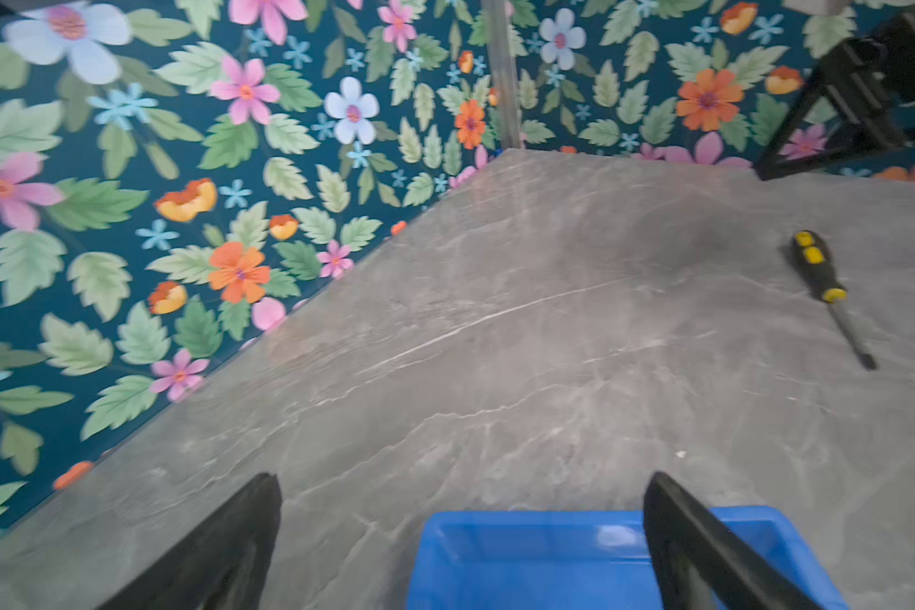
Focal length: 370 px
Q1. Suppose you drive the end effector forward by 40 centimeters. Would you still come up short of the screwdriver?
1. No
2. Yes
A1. 1

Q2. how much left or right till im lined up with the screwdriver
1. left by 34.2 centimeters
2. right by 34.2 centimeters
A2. 2

